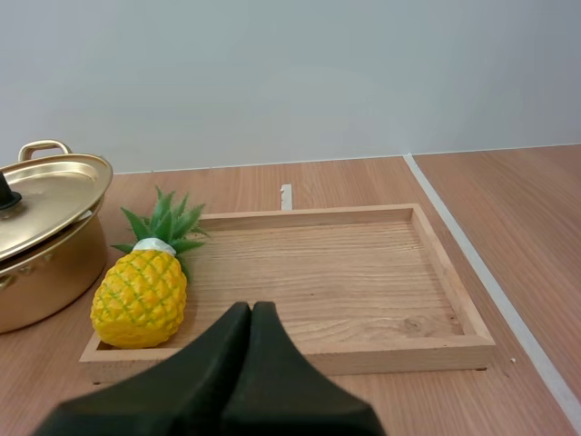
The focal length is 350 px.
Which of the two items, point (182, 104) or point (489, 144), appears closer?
point (182, 104)

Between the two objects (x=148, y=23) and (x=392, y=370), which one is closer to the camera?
(x=392, y=370)

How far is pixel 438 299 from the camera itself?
0.261 meters

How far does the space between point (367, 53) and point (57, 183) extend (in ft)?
1.126

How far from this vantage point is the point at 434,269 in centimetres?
28.6

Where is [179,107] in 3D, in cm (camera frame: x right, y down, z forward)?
(-13.9, -14.0, 42.9)

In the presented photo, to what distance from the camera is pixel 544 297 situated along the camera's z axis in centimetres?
26.6

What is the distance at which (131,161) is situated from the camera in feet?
1.554

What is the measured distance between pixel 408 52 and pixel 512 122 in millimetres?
172

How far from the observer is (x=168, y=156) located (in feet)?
1.544

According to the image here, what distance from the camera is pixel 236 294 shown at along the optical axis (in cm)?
27.7

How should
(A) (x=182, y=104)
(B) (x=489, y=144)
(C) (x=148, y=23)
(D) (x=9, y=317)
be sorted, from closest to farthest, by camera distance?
(D) (x=9, y=317), (C) (x=148, y=23), (A) (x=182, y=104), (B) (x=489, y=144)

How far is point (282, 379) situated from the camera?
0.213ft

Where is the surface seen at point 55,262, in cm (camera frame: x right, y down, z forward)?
(-17.6, 3.1, 25.9)

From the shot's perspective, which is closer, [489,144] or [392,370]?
[392,370]

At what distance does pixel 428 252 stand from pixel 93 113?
41.7cm

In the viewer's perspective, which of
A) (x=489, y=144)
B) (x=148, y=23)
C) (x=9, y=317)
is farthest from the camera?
(x=489, y=144)

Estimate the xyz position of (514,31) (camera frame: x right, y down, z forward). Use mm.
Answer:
(242, -208, 381)

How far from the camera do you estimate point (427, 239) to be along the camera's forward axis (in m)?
0.302

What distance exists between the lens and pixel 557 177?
0.404m

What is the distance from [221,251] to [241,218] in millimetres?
38

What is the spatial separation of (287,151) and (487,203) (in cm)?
24.7

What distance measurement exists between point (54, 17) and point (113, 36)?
5.9cm
